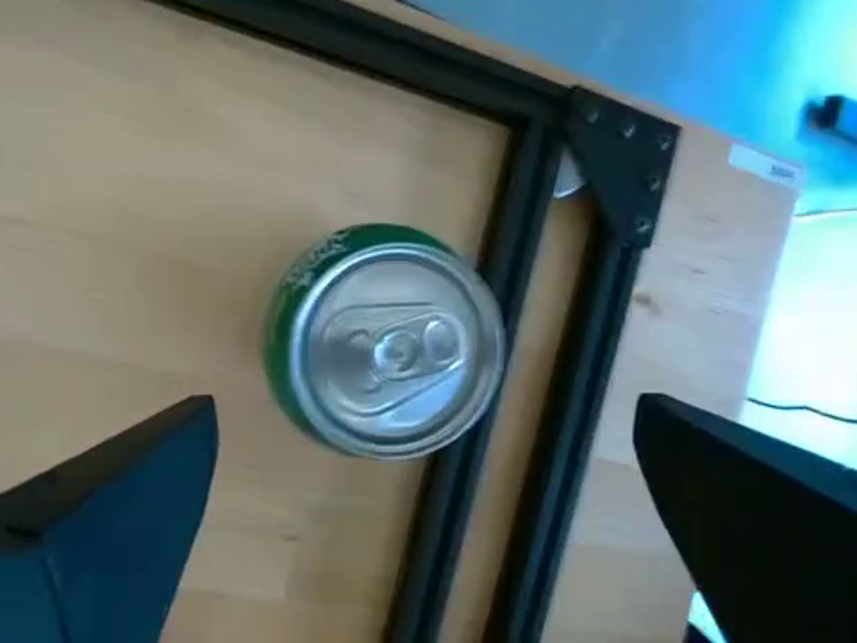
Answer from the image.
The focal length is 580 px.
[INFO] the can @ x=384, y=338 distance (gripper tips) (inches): 1.5
